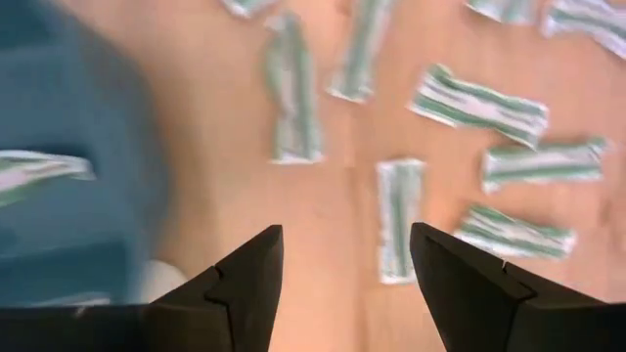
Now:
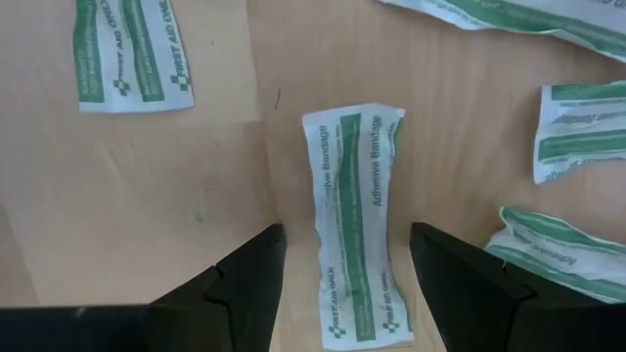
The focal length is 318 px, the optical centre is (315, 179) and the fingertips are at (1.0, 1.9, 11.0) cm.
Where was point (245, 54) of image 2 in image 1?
[350, 137]
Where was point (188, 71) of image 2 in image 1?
[322, 145]
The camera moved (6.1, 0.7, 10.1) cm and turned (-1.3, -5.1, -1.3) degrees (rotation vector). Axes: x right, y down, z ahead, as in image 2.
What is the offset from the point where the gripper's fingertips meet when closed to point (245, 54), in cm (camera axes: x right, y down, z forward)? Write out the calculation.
In image 1: (350, 137)
Lens distortion: small
Without the rotation = (350, 137) rotated by (1.3, 5.1, 1.3) degrees = (380, 130)
Parallax in x = 380 - 245 = 135 px
Pixels from centre = 380 - 315 = 65 px
Depth = (focal length * move right - pixels from centre * move ahead) / parallax = (318 * 6.1 - 65 * 10.1) / 135 = (1939.8 - 656.5) / 135 = 1283.3 / 135 = 9.5 cm
Right of the camera = (x - centre x) * depth / focal length = (245 - 315) * 9.5 / 318 = -2.1 cm
Down from the camera = (y - centre y) * depth / focal length = (54 - 179) * 9.5 / 318 = -3.7 cm
From the fingertips = (right, down, depth) - fingertips = (-2.1, -3.7, 9.5) - (1.0, 1.9, 11.0) = (-3.1, -5.6, -1.5) cm
Between the fingers? no
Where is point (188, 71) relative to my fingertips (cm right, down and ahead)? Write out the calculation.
In image 1: (322, 145)
Lens distortion: small
Without the rotation = (322, 145) rotated by (1.3, 5.1, 1.3) degrees = (351, 138)
Parallax in x = 351 - 188 = 163 px
Pixels from centre = 351 - 315 = 36 px
Depth = (focal length * move right - pixels from centre * move ahead) / parallax = (318 * 6.1 - 36 * 10.1) / 163 = (1939.8 - 363.6) / 163 = 1576.2 / 163 = 9.7 cm
Right of the camera = (x - centre x) * depth / focal length = (188 - 315) * 9.7 / 318 = -3.9 cm
Down from the camera = (y - centre y) * depth / focal length = (71 - 179) * 9.7 / 318 = -3.3 cm
From the fingertips = (right, down, depth) - fingertips = (-3.9, -3.3, 9.7) - (1.0, 1.9, 11.0) = (-4.9, -5.2, -1.3) cm
Between the fingers? no
